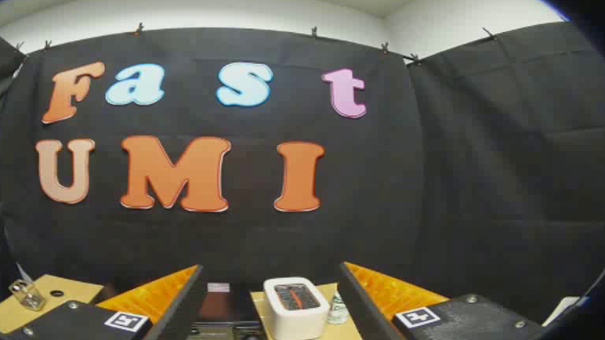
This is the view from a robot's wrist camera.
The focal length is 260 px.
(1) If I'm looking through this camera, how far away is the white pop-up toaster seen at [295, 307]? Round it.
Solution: 50 cm
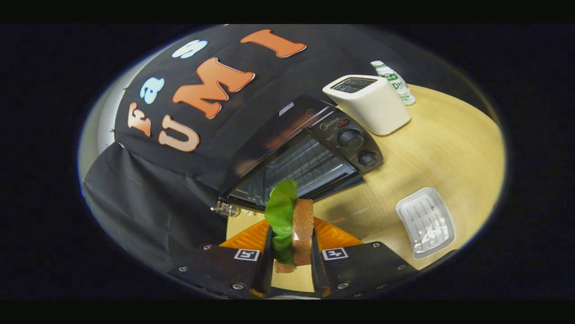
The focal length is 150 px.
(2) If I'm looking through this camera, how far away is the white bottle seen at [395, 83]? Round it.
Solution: 24 cm
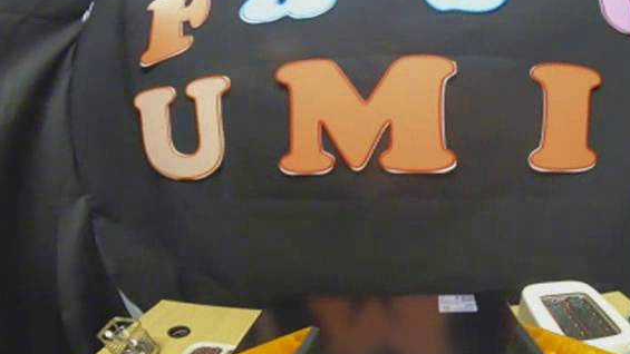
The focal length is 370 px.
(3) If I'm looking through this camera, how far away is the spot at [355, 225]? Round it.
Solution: 75 cm
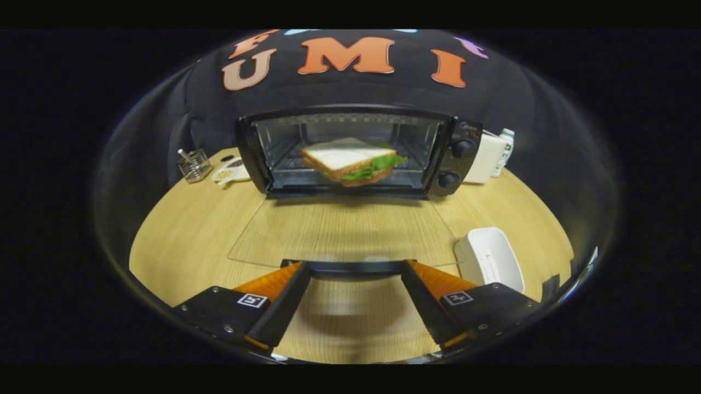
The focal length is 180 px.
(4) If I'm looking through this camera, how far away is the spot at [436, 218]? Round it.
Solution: 29 cm
